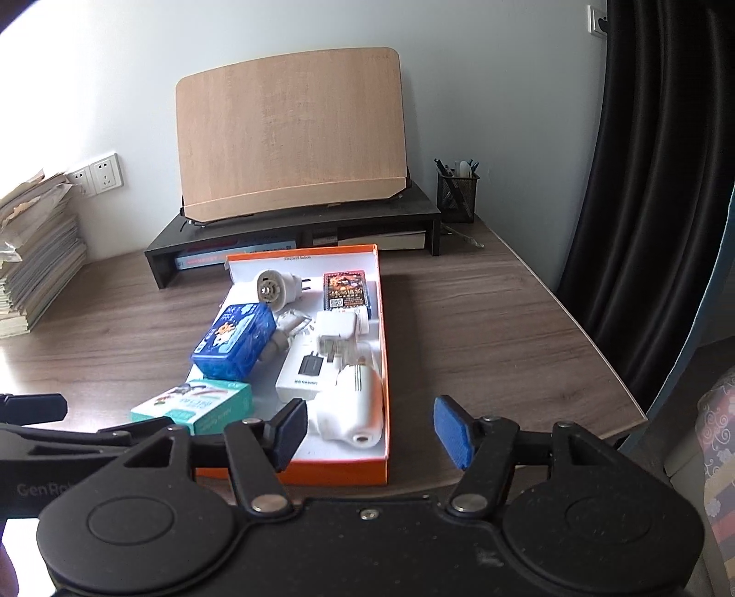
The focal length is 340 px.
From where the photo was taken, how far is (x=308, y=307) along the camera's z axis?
44.5cm

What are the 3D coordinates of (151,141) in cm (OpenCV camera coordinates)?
(-45.9, -38.0, 54.0)

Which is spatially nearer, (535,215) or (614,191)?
(614,191)

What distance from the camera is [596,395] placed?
0.304m

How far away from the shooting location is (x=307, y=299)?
1.510ft

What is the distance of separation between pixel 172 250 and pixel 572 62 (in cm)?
92.0

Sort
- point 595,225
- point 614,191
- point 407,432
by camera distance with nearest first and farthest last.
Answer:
point 407,432 → point 614,191 → point 595,225

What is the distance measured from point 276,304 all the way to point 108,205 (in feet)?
1.912

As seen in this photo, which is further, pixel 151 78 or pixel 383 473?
pixel 151 78

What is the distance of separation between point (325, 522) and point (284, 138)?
1.851 ft

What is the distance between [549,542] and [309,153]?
571 millimetres

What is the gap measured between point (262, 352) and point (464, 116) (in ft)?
1.988

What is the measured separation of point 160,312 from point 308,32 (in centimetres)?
56.9

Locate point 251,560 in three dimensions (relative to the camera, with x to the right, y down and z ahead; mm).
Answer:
(-18, 37, 42)

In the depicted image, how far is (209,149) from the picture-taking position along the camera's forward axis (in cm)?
47.9

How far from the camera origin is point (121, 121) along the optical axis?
1.620 ft

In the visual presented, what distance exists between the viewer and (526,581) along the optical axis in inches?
1.42

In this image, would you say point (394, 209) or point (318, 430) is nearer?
point (318, 430)

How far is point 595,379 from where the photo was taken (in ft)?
1.057

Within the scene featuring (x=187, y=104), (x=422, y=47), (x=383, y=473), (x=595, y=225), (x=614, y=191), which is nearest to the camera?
(x=383, y=473)

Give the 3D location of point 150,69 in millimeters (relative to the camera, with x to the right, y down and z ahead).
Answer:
(-446, -513, 443)

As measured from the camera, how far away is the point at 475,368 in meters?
0.352

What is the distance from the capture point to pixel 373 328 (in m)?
0.400
